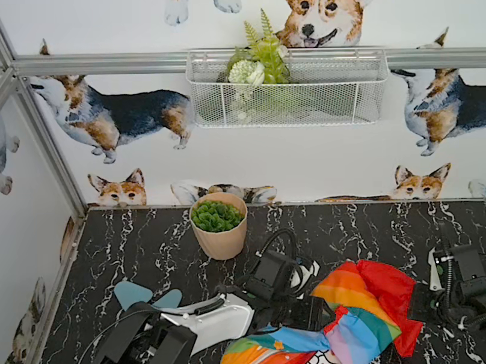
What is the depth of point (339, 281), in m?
0.998
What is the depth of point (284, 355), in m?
0.914
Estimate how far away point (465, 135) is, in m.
1.125
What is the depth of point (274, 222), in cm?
120.4
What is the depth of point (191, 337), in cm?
52.4
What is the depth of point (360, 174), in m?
1.227
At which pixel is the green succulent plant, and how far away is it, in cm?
(211, 217), 104.0 cm
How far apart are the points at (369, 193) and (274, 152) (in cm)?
30.5
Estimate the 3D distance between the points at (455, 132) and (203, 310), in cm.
84.0
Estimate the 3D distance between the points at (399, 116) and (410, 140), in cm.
8.3
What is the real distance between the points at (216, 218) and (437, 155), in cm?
60.1
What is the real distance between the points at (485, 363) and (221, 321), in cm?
61.4
